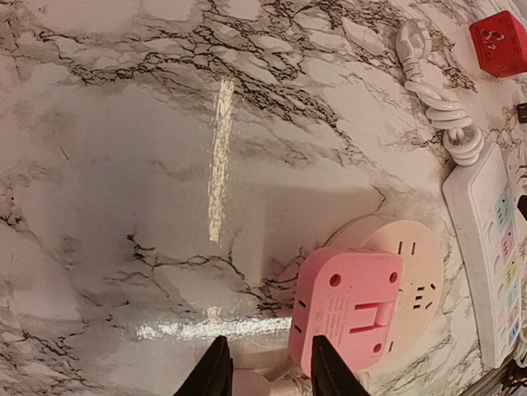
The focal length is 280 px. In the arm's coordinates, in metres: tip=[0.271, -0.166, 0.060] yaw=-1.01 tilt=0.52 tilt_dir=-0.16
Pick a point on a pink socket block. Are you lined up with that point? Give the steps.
Pink socket block: at (347, 288)
Where the gripper would land: (235, 296)
Offset right in the image ≈ 0.040 m
Offset up in the image ≈ 0.014 m
Image right, in the arm's axes = (cos(yaw), sin(yaw)) = (cos(-1.01), sin(-1.01)) = (0.532, -0.847)
Image up, in the arm's axes = (-sin(yaw), cos(yaw)) = (0.847, 0.532)
Move = offset right · image right + offset up · image up = 0.040 · (0.532, -0.847) + 0.014 · (0.847, 0.532) = (0.033, -0.026) m
New position = tip + move = (0.271, -0.166) + (0.033, -0.026) = (0.304, -0.192) m
Distance to move = √(0.033² + (-0.026)²) = 0.042 m
Lined up (within 0.02 m)? 0.042 ≥ 0.02, so no
